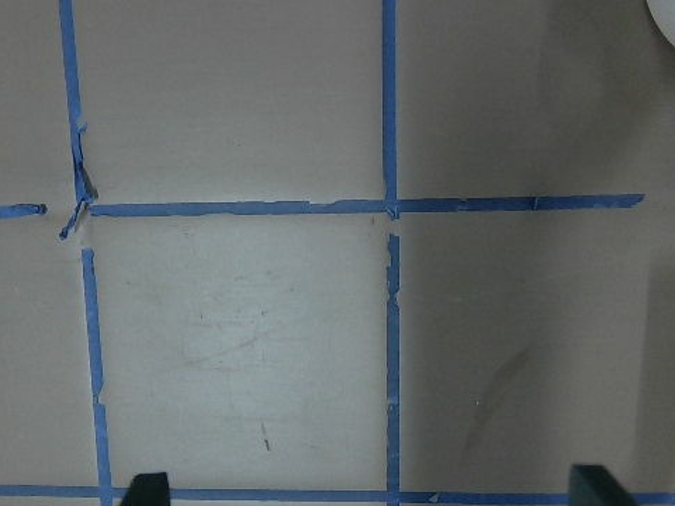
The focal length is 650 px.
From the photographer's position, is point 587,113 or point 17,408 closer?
point 587,113

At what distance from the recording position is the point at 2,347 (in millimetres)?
526

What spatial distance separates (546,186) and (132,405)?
1.213 feet

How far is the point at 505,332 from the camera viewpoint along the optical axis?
0.510 m

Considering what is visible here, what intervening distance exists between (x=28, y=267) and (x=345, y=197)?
25.9 cm

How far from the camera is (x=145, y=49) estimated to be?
1.579ft

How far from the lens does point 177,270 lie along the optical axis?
0.510m

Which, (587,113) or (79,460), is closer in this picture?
(587,113)

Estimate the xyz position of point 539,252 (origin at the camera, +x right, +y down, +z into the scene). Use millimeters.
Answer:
(152, -1, 499)

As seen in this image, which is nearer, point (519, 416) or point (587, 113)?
point (587, 113)

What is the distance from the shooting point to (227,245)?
1.657 feet

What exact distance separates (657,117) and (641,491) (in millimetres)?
293

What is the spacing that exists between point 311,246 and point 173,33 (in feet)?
0.621

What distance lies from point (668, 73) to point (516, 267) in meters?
0.175

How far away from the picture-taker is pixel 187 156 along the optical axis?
494 mm

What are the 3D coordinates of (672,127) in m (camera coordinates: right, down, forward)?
(0.243, -0.091, 0.480)

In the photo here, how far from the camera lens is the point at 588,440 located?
522 millimetres

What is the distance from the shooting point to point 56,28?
1.577 ft

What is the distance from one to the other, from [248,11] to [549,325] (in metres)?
0.327

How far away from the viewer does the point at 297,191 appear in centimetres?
49.6

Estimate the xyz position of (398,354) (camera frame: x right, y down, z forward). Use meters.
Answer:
(0.048, 0.080, 0.516)
